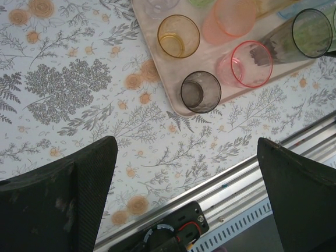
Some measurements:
The left-right offset of the floral cloth at pixel (75, 83) with respect to the end effector is 20 cm to the left.
Along the tool axis, the floral cloth at pixel (75, 83) sits beyond the tool tip by 22 cm.
